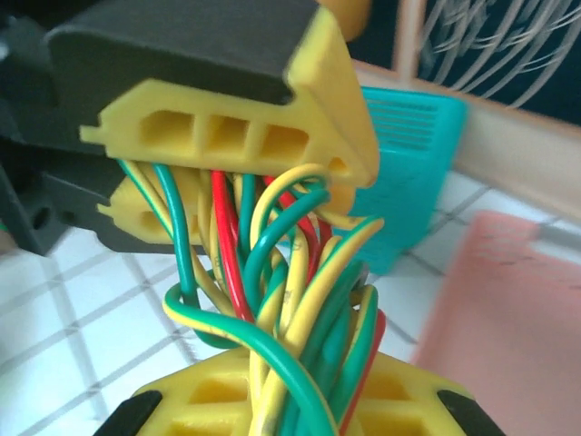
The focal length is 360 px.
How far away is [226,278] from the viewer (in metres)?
0.071

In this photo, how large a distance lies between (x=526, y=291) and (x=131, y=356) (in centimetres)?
47.1

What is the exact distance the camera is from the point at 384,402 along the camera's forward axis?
0.202 feet

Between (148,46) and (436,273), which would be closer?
(148,46)

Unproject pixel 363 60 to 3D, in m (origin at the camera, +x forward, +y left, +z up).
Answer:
(0.700, -0.144, 0.316)

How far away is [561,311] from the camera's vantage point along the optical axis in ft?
1.312

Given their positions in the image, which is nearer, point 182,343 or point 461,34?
point 182,343

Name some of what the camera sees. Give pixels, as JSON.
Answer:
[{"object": "cables", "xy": [290, 291]}]

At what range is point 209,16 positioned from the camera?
0.204ft

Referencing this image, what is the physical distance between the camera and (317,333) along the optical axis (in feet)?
0.197

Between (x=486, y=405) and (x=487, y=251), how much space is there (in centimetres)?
17.5

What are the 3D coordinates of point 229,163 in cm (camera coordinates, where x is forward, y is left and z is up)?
(7.6, 1.3, 1.2)

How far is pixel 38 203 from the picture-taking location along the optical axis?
8.9 cm

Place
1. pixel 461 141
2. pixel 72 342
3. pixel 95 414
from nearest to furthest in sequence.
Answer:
1. pixel 95 414
2. pixel 72 342
3. pixel 461 141

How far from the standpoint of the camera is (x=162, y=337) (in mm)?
427

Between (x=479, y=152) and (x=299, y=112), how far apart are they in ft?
2.027

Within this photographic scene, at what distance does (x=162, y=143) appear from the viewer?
0.071 meters
